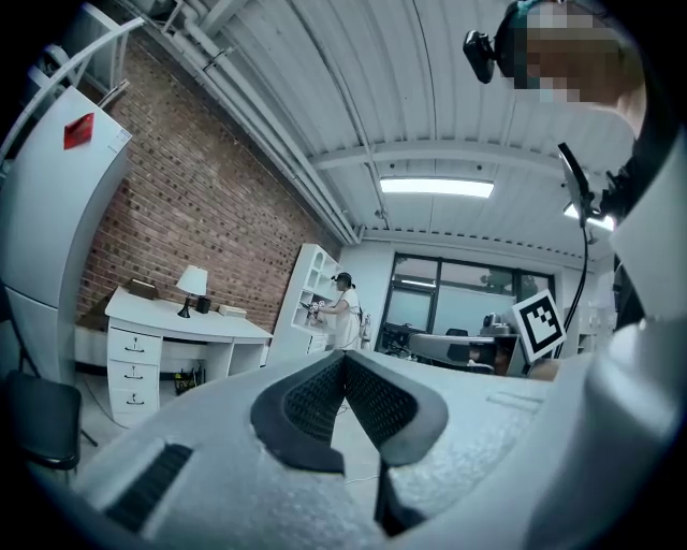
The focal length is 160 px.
farther item, the surface at (259, 133) vs the surface at (454, 268) ... the surface at (454, 268)
depth reading for the surface at (480, 300) ... 8 ft
more remote of the surface at (468, 222) and the surface at (250, 281) ... the surface at (468, 222)
the surface at (417, 275) depth value ... 10 ft
